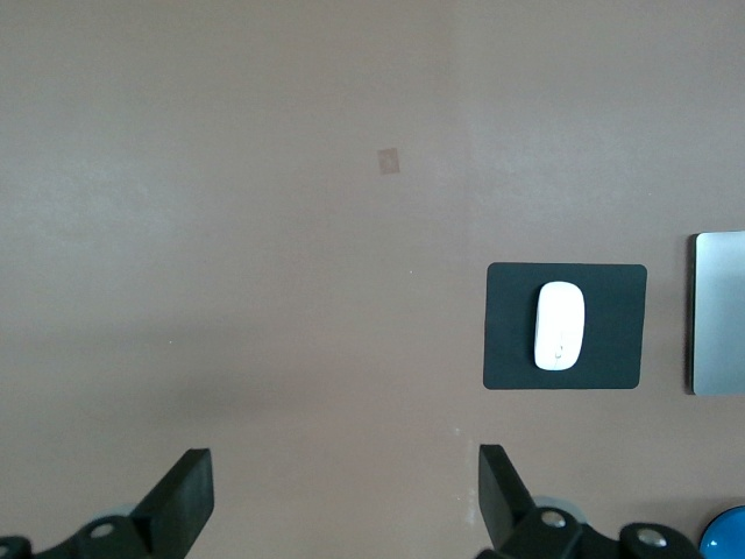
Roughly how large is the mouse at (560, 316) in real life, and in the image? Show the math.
Actual size ≈ 11.4 cm
Opposite edges: (557, 371), (562, 281)
Size in pixels = √((562 - 557)² + (371 - 281)²) = 90 px
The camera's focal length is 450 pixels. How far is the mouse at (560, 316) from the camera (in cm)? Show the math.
Distance = focal length · actual size / size in pixels = 450 · 11.4 / 90 = 57.0 cm
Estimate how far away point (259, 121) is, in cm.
53.2
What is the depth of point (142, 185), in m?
0.535
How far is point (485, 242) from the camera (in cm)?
55.9
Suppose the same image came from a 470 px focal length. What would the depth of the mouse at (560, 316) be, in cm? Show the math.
Distance = focal length · actual size / size in pixels = 470 · 11.4 / 90 = 59.5 cm
